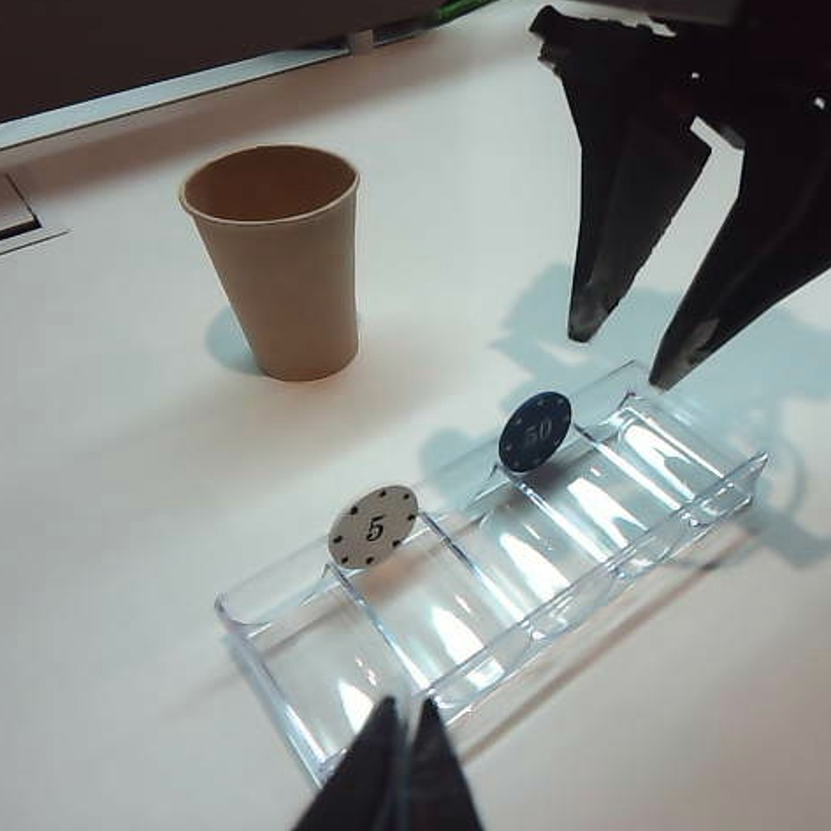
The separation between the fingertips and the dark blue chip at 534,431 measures twenty-four centimetres.
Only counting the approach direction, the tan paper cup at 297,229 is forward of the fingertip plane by twenty-six centimetres.
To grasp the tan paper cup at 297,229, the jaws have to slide left.
